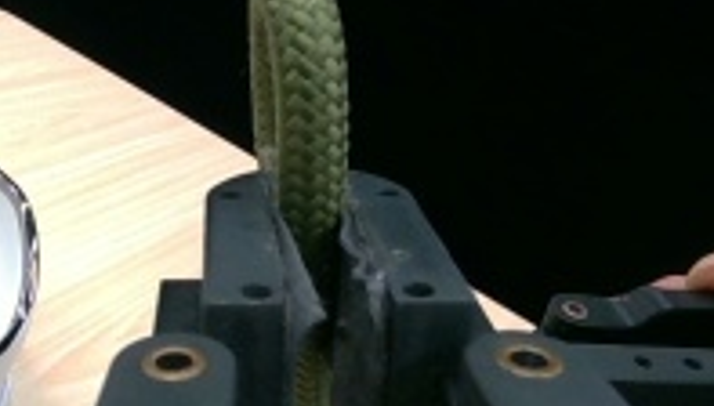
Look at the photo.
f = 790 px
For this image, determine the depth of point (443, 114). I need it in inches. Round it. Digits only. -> 39
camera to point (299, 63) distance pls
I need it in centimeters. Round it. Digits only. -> 9
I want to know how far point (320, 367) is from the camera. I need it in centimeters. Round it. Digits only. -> 9
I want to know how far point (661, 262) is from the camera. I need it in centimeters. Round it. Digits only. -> 93
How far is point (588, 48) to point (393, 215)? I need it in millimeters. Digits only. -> 846
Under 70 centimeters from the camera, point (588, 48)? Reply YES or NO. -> NO.
